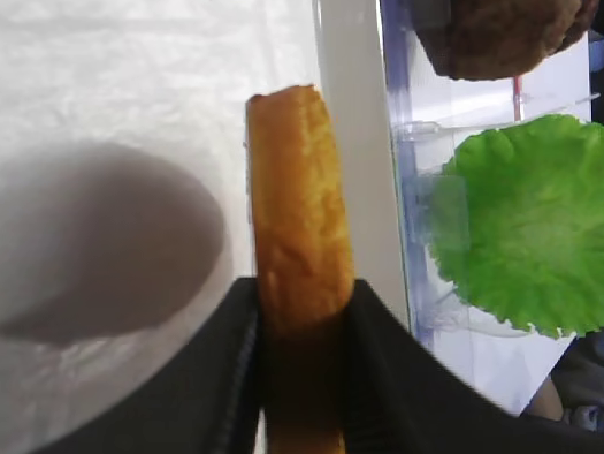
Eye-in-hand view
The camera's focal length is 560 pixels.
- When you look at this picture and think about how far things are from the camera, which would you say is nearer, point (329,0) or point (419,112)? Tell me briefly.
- That's point (329,0).
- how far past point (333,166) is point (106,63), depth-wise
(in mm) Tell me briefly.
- 51 mm.
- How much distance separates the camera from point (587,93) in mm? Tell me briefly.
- 549 mm or so.
